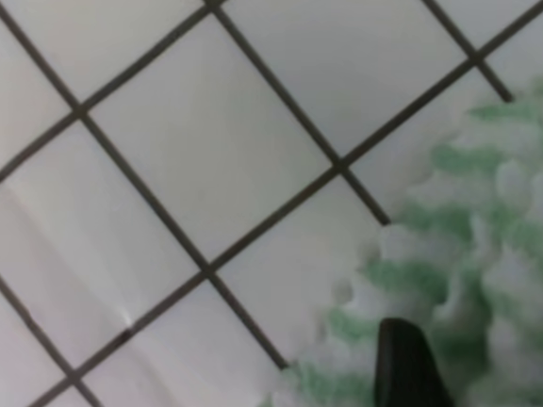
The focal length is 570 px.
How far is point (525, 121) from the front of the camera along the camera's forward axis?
5.27 inches

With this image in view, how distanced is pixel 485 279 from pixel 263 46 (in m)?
0.07

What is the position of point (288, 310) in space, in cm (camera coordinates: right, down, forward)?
(0.4, 2.4, 12.9)

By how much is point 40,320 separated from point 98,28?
6.6 centimetres

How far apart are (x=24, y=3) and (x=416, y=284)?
0.358 ft

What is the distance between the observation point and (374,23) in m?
0.13

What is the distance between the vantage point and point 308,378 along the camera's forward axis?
0.13 m

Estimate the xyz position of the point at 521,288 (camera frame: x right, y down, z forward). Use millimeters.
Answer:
(57, 19, 132)

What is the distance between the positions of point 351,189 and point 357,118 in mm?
16

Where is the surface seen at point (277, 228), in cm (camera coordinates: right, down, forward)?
(0.1, 0.6, 13.0)

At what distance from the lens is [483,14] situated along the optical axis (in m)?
0.13

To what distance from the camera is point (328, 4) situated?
0.422 feet

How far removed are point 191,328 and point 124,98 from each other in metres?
0.05

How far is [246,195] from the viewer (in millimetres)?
129

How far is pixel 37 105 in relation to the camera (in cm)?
12.8

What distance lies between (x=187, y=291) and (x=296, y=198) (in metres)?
0.03

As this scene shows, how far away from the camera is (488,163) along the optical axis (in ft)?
0.45

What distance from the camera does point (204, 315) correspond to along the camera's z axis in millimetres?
129
